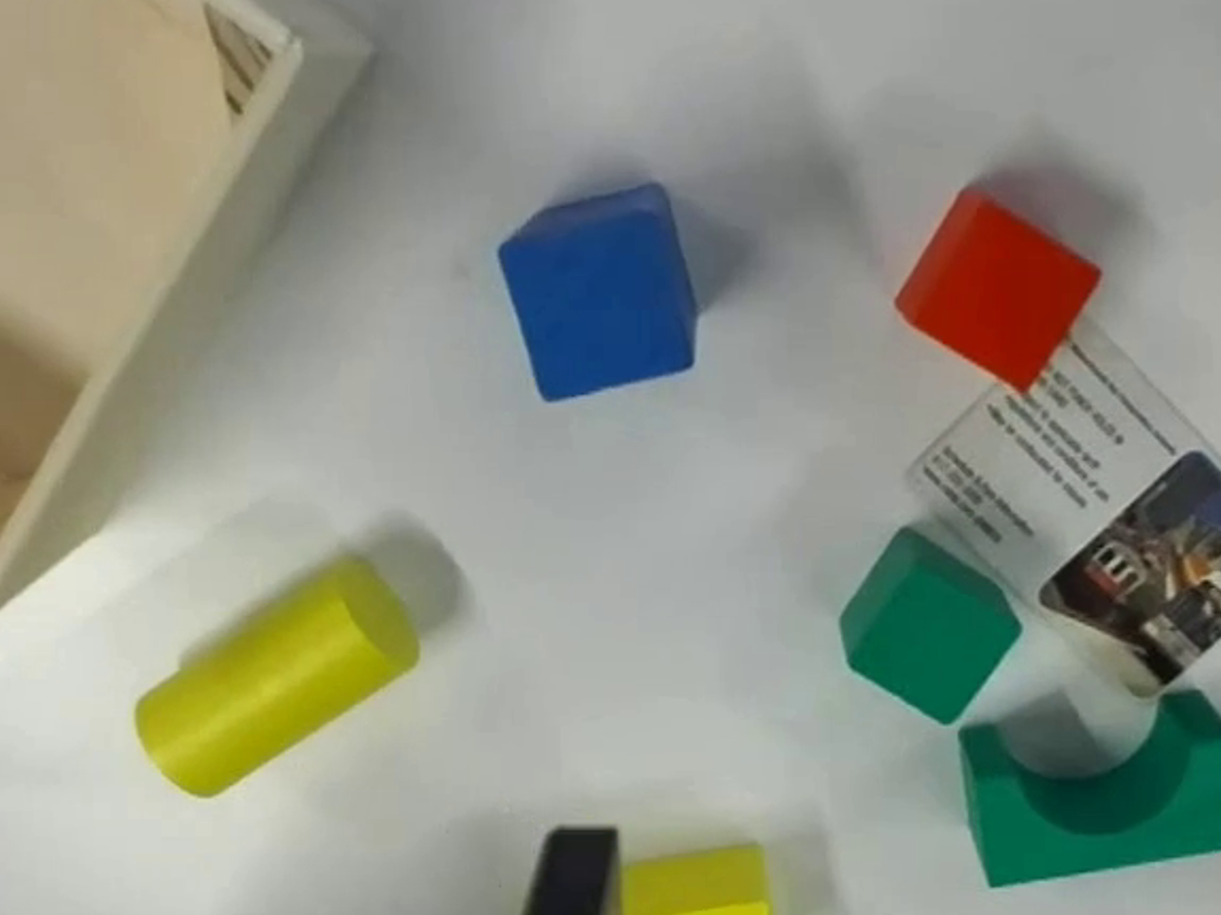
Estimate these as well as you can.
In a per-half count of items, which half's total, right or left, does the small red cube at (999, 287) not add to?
Left.
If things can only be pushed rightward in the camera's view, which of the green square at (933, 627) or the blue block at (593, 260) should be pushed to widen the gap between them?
The green square.
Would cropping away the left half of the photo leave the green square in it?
Yes.
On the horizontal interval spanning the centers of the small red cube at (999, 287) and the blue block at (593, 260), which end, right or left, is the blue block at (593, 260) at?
Left.
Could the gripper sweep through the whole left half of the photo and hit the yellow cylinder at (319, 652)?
Yes.
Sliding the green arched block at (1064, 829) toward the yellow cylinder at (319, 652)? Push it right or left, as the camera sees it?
Left.
